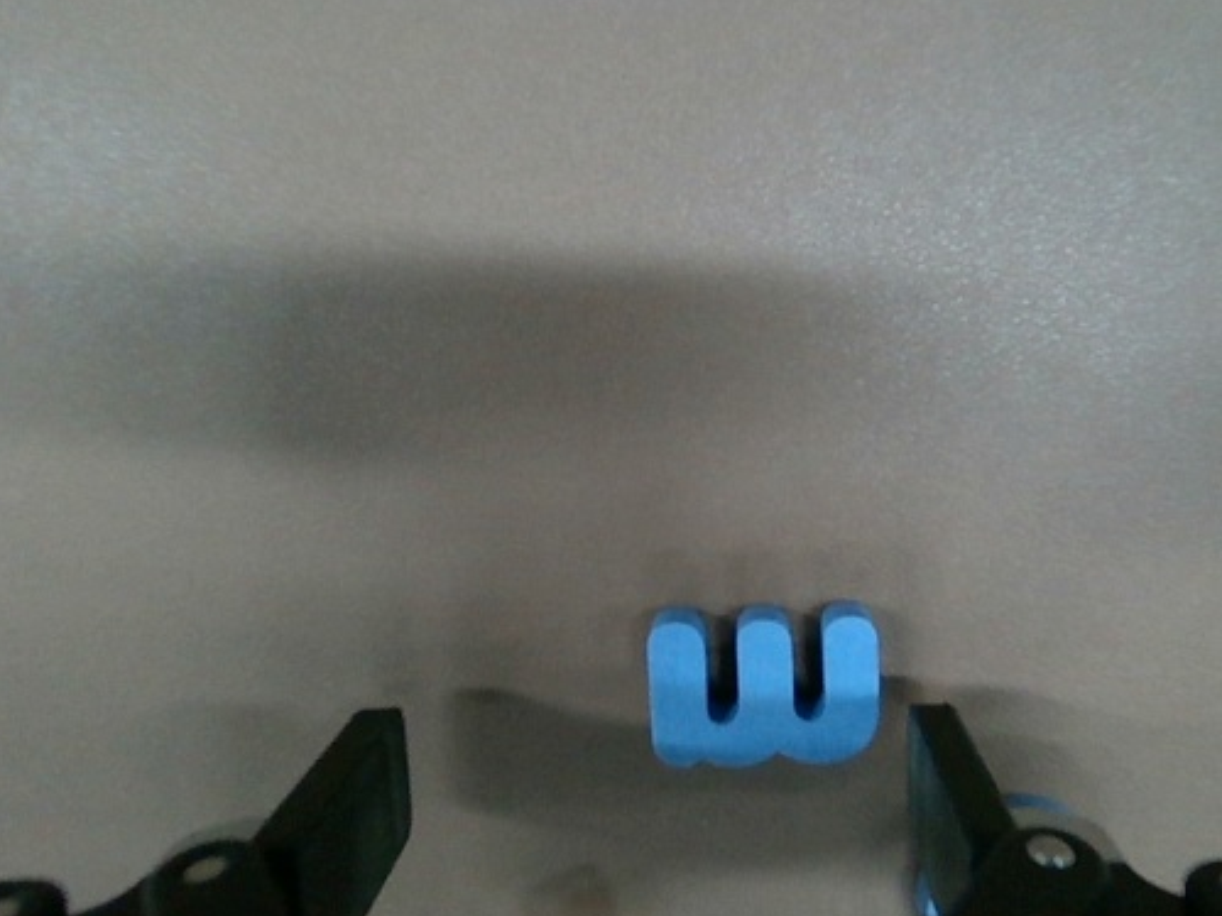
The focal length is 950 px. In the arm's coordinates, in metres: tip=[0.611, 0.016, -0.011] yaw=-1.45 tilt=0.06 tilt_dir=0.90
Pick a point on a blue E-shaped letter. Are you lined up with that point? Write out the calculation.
Blue E-shaped letter: at (767, 687)
Where the gripper would land: (658, 731)
Error right in the image ~ 0.018 m
Error up in the image ~ 0.014 m
Image right, in the arm's axes = (cos(yaw), sin(yaw)) = (cos(-1.45), sin(-1.45)) = (0.121, -0.993)
Image up, in the arm's axes = (-sin(yaw), cos(yaw)) = (0.993, 0.121)
Move = error right * image right + error up * image up = 0.018 * (0.121, -0.993) + 0.014 * (0.993, 0.121) = (0.016, -0.016) m
New position = tip + move = (0.611, 0.016) + (0.016, -0.016) = (0.627, 0.000) m
Distance to move = sqrt(0.016**2 + (-0.016)**2) = 0.023 m
Lined up (within 0.02 m)? 0.023 >= 0.02, so no
